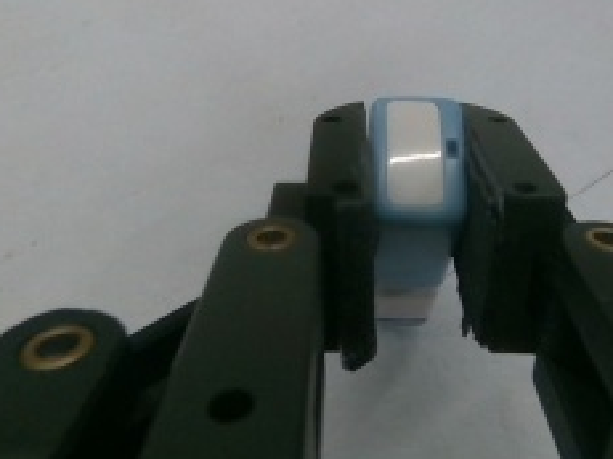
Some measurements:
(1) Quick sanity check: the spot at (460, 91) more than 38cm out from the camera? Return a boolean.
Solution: false
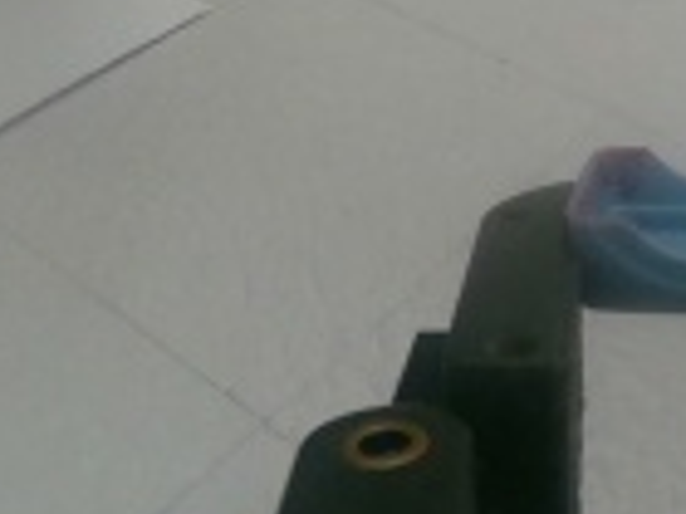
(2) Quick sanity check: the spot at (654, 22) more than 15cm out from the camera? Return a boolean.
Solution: true
